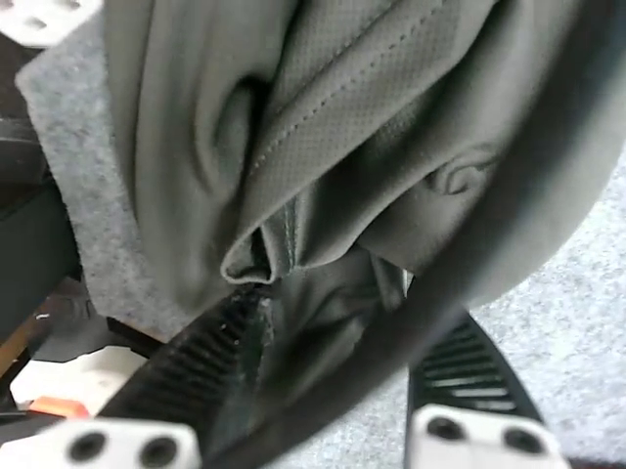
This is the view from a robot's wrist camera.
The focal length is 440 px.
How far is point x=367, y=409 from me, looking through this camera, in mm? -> 204 millimetres
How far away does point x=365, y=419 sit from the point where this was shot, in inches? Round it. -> 8 inches
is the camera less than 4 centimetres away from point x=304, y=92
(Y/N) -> N
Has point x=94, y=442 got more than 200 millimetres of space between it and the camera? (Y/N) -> N
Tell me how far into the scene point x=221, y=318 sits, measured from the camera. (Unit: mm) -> 112 millimetres
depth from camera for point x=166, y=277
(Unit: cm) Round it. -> 13 centimetres
